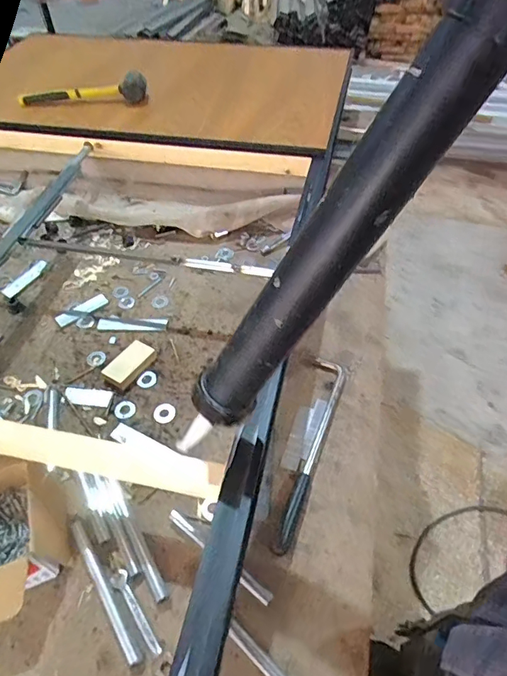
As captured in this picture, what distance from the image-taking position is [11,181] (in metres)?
1.087

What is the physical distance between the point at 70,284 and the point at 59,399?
27.0cm

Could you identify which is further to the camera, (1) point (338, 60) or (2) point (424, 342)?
(2) point (424, 342)

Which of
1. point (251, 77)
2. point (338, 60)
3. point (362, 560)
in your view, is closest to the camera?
point (362, 560)

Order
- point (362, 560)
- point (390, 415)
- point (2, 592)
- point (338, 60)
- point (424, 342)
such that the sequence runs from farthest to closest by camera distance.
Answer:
point (424, 342) → point (390, 415) → point (338, 60) → point (362, 560) → point (2, 592)

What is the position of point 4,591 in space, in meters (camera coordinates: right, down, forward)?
(-0.251, 0.256, 0.476)

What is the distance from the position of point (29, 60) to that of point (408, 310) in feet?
5.438

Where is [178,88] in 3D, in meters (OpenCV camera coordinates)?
(-0.230, -0.763, 1.441)

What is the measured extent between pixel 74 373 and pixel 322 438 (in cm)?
40.0

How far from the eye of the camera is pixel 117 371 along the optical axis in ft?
2.372

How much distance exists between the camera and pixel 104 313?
0.838 metres

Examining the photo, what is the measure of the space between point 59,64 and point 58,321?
108.2 centimetres

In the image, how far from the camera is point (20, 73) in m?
1.492

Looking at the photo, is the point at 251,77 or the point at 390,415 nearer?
the point at 251,77

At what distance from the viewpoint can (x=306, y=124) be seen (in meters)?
1.349

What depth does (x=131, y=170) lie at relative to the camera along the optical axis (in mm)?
1051

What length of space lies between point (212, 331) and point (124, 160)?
488 millimetres

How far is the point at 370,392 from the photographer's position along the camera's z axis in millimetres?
711

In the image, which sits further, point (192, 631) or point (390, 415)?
point (390, 415)

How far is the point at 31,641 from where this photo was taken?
1.663 feet

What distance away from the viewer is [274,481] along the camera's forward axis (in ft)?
2.023

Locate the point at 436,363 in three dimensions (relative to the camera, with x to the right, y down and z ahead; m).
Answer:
(0.726, 0.101, 1.866)

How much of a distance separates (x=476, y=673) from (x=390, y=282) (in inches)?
76.15
